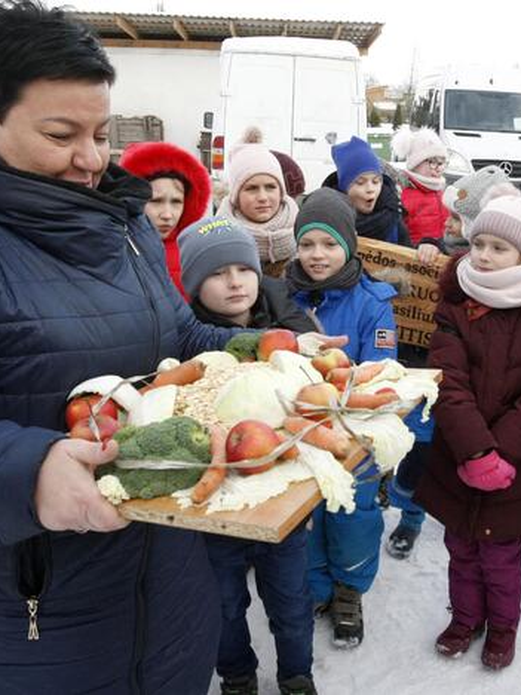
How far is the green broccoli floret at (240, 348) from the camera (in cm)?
164.5
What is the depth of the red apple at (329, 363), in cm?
155.8
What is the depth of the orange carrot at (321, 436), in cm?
126.0
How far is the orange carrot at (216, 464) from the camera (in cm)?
109.7
